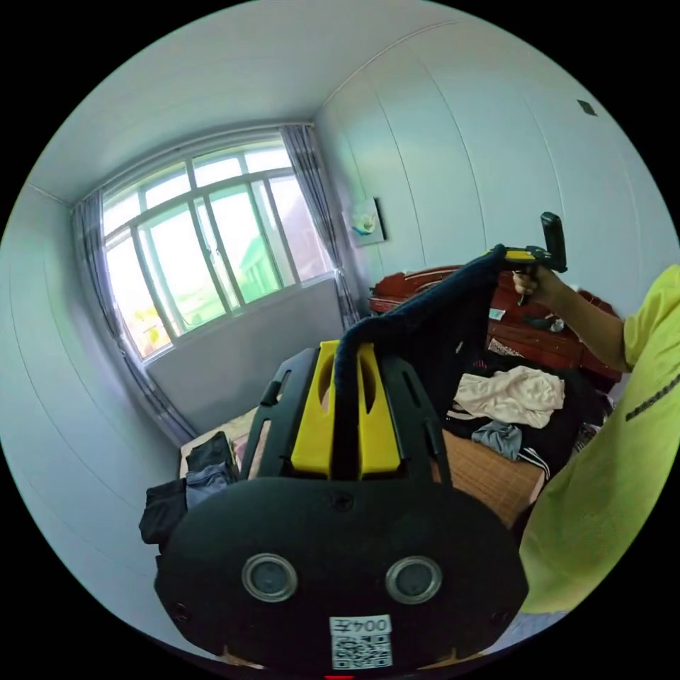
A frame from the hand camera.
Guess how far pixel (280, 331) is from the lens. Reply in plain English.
In camera coordinates, pixel (280, 331) has a depth of 8.2 ft.
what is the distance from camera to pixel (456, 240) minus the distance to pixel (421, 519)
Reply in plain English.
How much farther pixel (456, 240) is than pixel (421, 519) from the camera: 4.6 ft.
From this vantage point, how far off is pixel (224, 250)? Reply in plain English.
Pixel (224, 250) has a depth from the camera of 6.5 ft.
